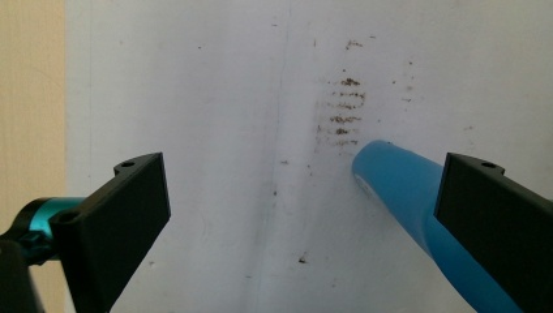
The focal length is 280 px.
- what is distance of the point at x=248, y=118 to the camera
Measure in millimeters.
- 265mm
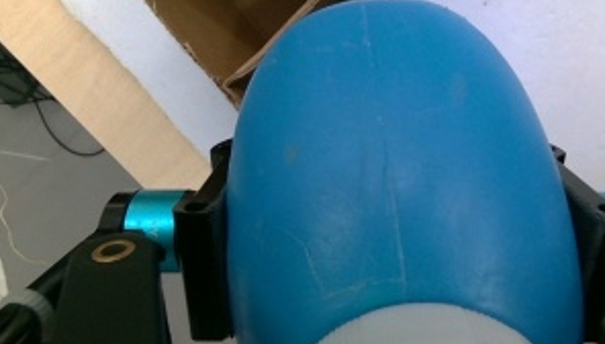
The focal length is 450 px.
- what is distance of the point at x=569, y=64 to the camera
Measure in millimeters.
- 346mm
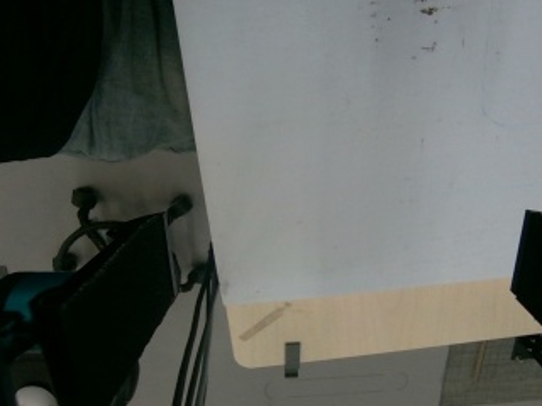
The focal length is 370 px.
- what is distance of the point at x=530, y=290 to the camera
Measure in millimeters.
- 87mm
